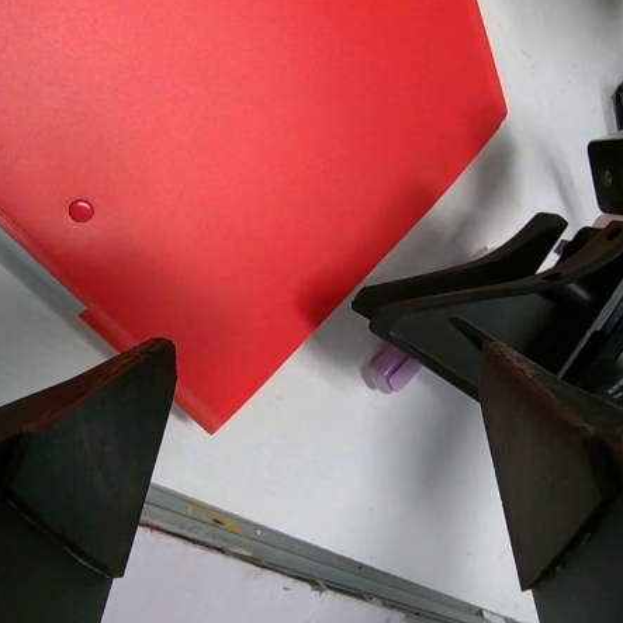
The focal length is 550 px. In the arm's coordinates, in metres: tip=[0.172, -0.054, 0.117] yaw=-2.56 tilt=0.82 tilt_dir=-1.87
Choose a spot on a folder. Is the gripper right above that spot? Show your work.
Folder: pixel (187, 117)
Where the gripper would land: (179, 260)
Gap right in the image: about 0.011 m
Gap up in the image: about 0.053 m
Image right, in the arm's axes = (cos(yaw), sin(yaw)) = (cos(-2.56), sin(-2.56)) = (-0.836, -0.549)
Image up, in the arm's axes = (-sin(yaw), cos(yaw)) = (0.549, -0.836)
Move = gap right * image right + gap up * image up = 0.011 * (-0.836, -0.549) + 0.053 * (0.549, -0.836) = (0.020, -0.050) m
Target = tip + move = (0.172, -0.054) + (0.020, -0.050) = (0.192, -0.104) m
Length of the move = sqrt(0.020^2 + (-0.050)^2) = 0.054 m
Lined up (within 0.02 m)? 0.054 >= 0.02, so no
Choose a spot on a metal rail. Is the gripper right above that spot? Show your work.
Metal rail: pixel (256, 540)
Where the gripper would land: (179, 260)
Gap right in the image: about 0.032 m
Gap up in the image: about -0.188 m
Image right, in the arm's axes = (cos(yaw), sin(yaw)) = (cos(-2.56), sin(-2.56)) = (-0.836, -0.549)
Image up, in the arm's axes = (-sin(yaw), cos(yaw)) = (0.549, -0.836)
Move = gap right * image right + gap up * image up = 0.032 * (-0.836, -0.549) + (-0.188) * (0.549, -0.836) = (-0.130, 0.140) m
Target = tip + move = (0.172, -0.054) + (-0.130, 0.140) = (0.042, 0.086) m
Length of the move = sqrt((-0.130)^2 + 0.140^2) = 0.191 m
Lined up (within 0.02 m)? 0.191 >= 0.02, so no
